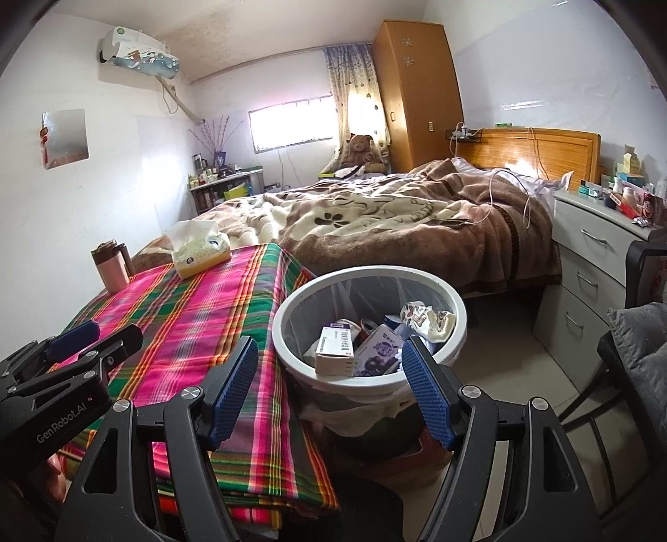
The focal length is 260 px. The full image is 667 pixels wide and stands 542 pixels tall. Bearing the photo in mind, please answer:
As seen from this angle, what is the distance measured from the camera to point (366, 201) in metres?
0.952

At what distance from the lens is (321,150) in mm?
2641

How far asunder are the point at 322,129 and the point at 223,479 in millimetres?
2989

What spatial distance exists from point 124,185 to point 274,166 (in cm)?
170.4

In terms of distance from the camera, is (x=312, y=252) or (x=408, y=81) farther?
(x=408, y=81)

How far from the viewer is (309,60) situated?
212.5cm

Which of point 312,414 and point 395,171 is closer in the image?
point 312,414

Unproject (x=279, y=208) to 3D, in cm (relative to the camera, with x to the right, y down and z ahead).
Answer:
(-21.7, -31.5, 114.1)

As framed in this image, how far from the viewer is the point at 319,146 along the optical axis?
2621 mm

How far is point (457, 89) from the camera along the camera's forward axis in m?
1.588

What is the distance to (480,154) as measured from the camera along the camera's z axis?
4.847 ft

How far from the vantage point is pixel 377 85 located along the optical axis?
2160 millimetres

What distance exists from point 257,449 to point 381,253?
58.7 cm

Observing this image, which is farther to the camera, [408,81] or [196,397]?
[408,81]

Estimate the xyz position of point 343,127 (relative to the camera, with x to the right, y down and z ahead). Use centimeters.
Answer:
(17.4, -157.8, 238.7)

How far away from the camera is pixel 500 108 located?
1180 mm

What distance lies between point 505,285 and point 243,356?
2.768 feet
